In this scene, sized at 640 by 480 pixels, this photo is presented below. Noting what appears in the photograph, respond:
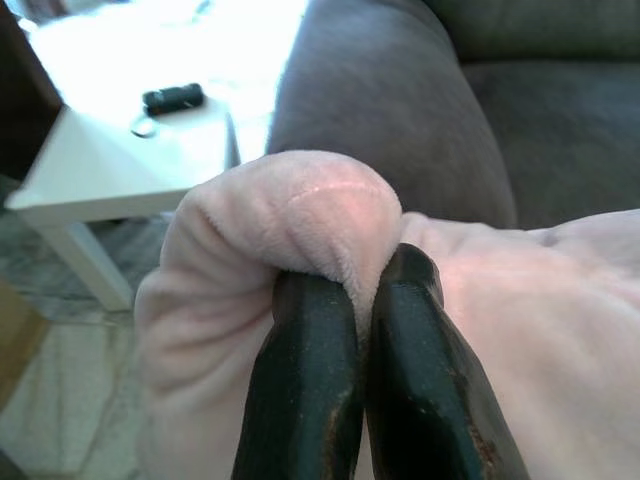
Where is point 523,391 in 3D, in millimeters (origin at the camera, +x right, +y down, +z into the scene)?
(46, 35, 91)

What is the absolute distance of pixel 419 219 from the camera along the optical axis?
5.09 inches

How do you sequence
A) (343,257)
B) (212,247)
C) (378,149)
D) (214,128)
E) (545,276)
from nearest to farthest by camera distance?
1. (343,257)
2. (212,247)
3. (545,276)
4. (378,149)
5. (214,128)

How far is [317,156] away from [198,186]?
0.105ft

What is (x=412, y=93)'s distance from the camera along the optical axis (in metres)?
0.414

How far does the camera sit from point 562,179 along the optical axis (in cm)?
50.8

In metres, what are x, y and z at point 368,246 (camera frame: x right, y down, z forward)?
(0.008, 0.002, 0.072)

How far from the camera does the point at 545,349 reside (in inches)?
3.81

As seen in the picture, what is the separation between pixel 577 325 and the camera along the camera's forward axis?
3.90 inches

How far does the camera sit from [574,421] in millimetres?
87

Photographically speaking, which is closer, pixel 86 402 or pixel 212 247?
pixel 212 247

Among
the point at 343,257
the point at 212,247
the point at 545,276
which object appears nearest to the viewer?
the point at 343,257

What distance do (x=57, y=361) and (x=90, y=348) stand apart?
69 millimetres

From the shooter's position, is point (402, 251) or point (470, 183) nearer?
point (402, 251)

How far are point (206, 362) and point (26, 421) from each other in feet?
3.153

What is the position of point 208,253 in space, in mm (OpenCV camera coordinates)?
(-27, 4, 94)

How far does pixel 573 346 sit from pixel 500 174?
35.9 cm

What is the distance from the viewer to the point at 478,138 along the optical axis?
423mm

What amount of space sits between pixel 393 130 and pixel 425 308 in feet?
1.071

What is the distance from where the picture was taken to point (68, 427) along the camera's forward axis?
799 mm

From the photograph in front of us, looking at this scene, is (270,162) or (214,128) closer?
(270,162)

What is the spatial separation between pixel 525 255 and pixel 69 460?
3.124 ft

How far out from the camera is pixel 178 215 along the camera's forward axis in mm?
98
